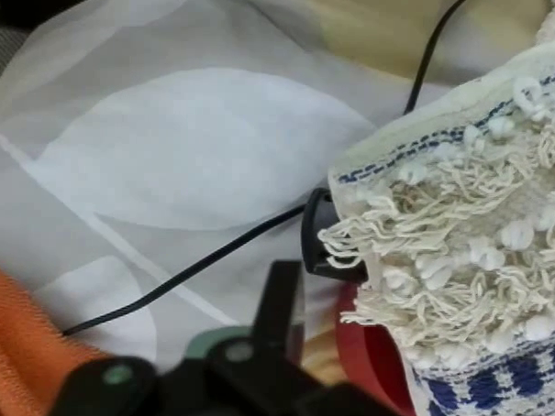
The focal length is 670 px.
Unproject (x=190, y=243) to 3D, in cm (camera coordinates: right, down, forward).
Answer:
(-4.7, 2.0, 38.1)

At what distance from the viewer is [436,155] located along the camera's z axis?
0.28 meters

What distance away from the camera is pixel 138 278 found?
0.37m

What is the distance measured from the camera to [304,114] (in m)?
0.40

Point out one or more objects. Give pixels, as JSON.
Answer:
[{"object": "black cable", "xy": [185, 272]}]

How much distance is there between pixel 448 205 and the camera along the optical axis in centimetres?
27.1

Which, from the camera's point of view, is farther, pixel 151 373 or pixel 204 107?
pixel 204 107

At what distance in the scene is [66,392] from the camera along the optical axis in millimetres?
107

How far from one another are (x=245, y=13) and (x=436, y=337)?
227 mm

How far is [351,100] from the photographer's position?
410mm

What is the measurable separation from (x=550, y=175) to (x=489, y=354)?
0.09 metres

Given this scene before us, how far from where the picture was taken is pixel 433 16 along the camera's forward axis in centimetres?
43.4

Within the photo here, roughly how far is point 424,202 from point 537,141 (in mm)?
64

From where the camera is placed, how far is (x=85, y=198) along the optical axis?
1.226 ft

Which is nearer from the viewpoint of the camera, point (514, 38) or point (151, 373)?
point (151, 373)

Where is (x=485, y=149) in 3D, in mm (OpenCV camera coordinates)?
(92, -26, 288)

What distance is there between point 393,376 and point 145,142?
0.627 ft

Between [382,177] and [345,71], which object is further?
[345,71]
